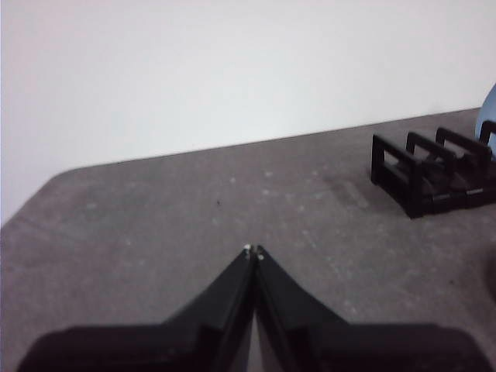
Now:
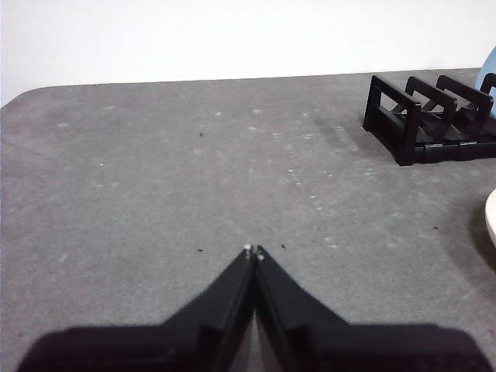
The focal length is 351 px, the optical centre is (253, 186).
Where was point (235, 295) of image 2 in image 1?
on the gripper
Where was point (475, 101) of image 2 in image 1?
[475, 151]
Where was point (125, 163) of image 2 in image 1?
[150, 239]
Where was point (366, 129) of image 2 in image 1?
[374, 183]
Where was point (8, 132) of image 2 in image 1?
[43, 218]
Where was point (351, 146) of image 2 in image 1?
[361, 202]
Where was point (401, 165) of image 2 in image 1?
[412, 218]
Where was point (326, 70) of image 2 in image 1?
[331, 126]
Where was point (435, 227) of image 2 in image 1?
[450, 281]
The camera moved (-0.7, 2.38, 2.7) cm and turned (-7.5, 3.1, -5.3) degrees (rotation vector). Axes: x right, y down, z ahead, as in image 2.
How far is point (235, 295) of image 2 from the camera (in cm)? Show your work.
Same point in image 1: it moves with the camera, so can't triangulate
Estimated depth: about 9.2 cm
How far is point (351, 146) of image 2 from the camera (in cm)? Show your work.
Same point in image 1: (361, 202)
Lens distortion: small
With the camera's turn undone = (361, 202) rotated by (7.5, -3.1, 5.3) degrees = (341, 165)
Shift in y = 165 - 146 = 19 px
Pixels from centre = 165 - 186 = -21 px
Depth = (focal length * move down - pixels from centre * move ahead) / shift = (351 * 2.38 - (-21) * 2.7) / 19 = (835.38 - (-56.7)) / 19 = 892.08 / 19 = 47.0 cm
